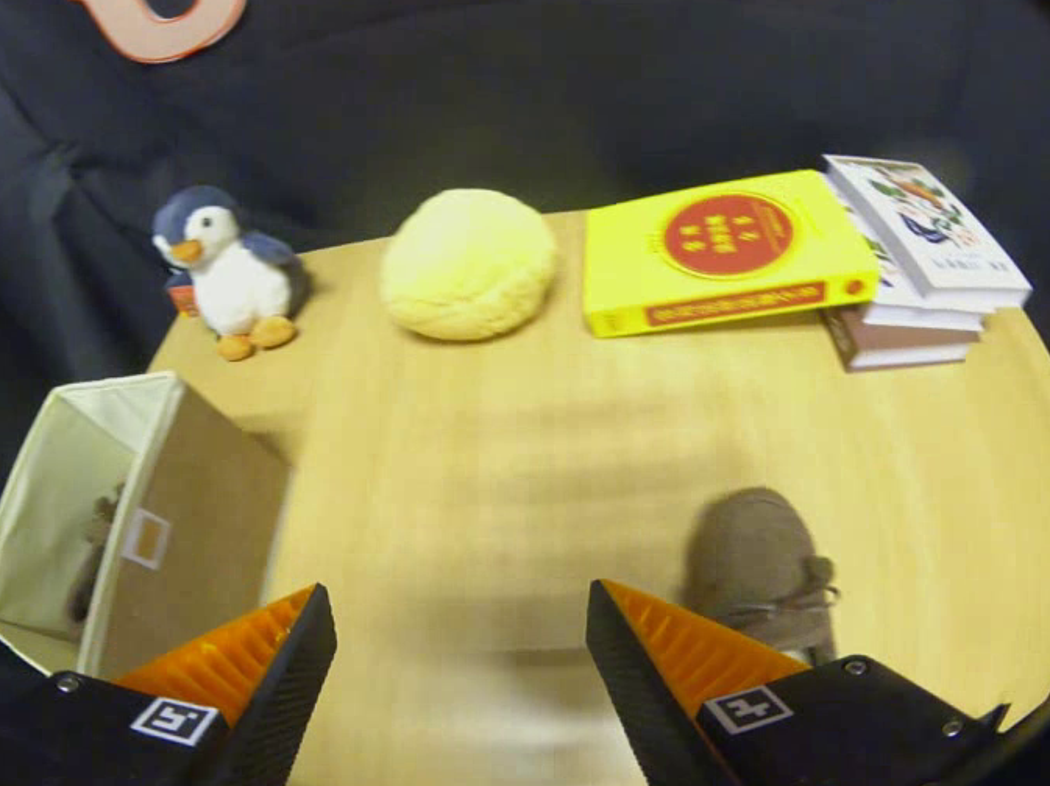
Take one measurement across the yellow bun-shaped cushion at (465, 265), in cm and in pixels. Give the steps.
Actual span ≈ 15.1 cm
Edge pixels: (383, 265), (554, 265)
Apparent span = 554 - 383 = 171 px
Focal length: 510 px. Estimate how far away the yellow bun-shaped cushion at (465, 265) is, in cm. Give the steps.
Distance from the camera = focal length · actual span / apparent span = 510 · 15.1 / 171 = 45.0 cm
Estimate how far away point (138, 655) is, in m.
0.222
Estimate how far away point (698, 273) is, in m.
0.394
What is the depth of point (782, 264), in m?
0.352
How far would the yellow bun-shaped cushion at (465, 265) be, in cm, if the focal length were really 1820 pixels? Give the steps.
Distance from the camera = focal length · actual span / apparent span = 1820 · 15.1 / 171 = 160.7 cm
